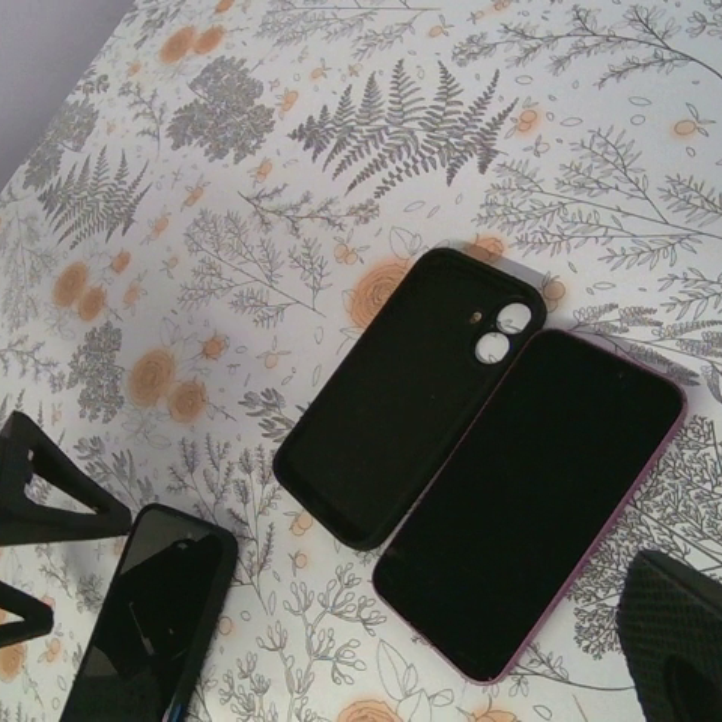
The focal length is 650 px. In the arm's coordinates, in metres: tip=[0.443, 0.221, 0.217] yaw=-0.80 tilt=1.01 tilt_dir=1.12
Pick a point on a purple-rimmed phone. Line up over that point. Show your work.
Purple-rimmed phone: pixel (533, 512)
Spot straight below the gripper: (564, 662)
Offset right in the image ≈ -0.001 m
Offset up in the image ≈ 0.057 m
Image right, in the arm's axes = (cos(yaw), sin(yaw)) = (cos(-0.80), sin(-0.80)) = (0.697, -0.717)
Image up, in the arm's axes = (-sin(yaw), cos(yaw)) = (0.717, 0.697)
Move = offset right * image right + offset up * image up = -0.001 * (0.697, -0.717) + 0.057 * (0.717, 0.697) = (0.040, 0.040) m
New position = tip + move = (0.443, 0.221) + (0.040, 0.040) = (0.483, 0.261) m
Distance to move = sqrt(0.040^2 + 0.040^2) = 0.057 m
Lined up to begin with (within 0.02 m)? 0.057 >= 0.02, so no
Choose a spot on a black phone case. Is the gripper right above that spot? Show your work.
Black phone case: pixel (405, 397)
Spot straight below the gripper: (564, 662)
Offset right in the image ≈ -0.053 m
Offset up in the image ≈ 0.121 m
Image right, in the arm's axes = (cos(yaw), sin(yaw)) = (cos(-0.80), sin(-0.80)) = (0.697, -0.717)
Image up, in the arm's axes = (-sin(yaw), cos(yaw)) = (0.717, 0.697)
Move = offset right * image right + offset up * image up = -0.053 * (0.697, -0.717) + 0.121 * (0.717, 0.697) = (0.050, 0.122) m
New position = tip + move = (0.443, 0.221) + (0.050, 0.122) = (0.493, 0.343) m
Distance to move = sqrt(0.050^2 + 0.122^2) = 0.132 m
Lined up (within 0.02 m)? 0.132 >= 0.02, so no
